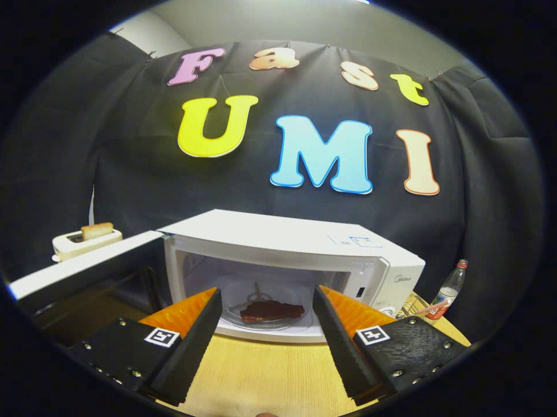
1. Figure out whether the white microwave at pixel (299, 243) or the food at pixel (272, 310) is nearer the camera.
the white microwave
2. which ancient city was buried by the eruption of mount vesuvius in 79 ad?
pompeii was buried by the eruption of mount vesuvius in 79 ad.
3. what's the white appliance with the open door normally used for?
heating up food
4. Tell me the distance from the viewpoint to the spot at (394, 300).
20.9 cm
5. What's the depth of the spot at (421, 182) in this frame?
54.3 cm
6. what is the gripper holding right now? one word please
nothing
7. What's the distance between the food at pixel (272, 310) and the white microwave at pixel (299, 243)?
20.9 cm
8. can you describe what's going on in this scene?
a gripper with two dark and orange fingers is facing an open white microwave on a wooden table, with a brown food-like item inside. a toaster with bread sits on the left and a bottle stands on the right. big colorful letters hang on a black curtain behind it all.
